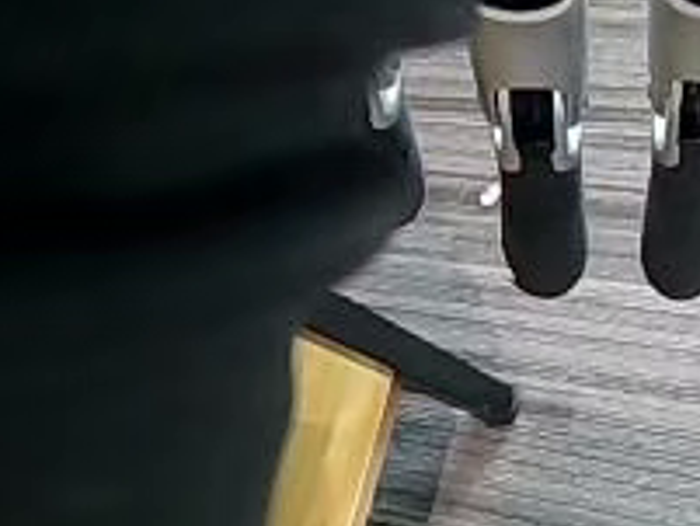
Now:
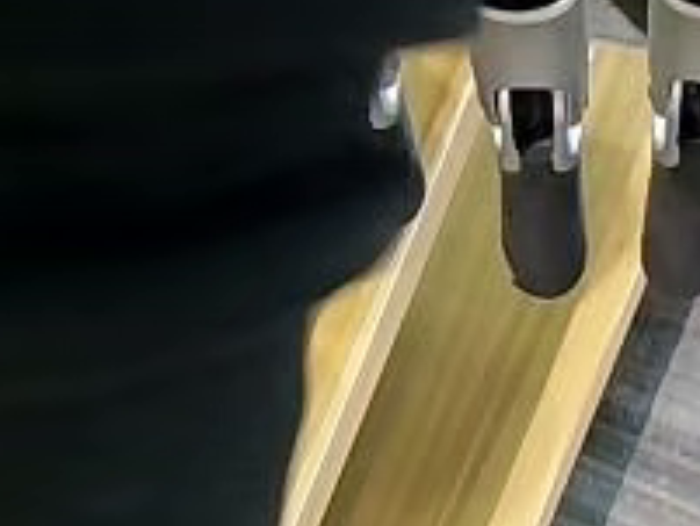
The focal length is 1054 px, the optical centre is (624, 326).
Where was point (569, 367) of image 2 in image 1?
out of view
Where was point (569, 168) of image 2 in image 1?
on the gripper
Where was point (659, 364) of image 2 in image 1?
out of view
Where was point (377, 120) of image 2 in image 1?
on the gripper
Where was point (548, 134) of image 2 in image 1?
on the gripper
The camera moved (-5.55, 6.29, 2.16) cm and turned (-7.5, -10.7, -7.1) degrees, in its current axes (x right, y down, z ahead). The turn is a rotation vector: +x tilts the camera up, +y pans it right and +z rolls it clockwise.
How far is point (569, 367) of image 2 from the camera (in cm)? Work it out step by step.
In image 1: out of view, so can't triangulate
Depth ≈ 58.5 cm
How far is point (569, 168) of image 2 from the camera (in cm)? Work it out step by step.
In image 1: it moves with the camera, so can't triangulate
Depth ≈ 15.4 cm
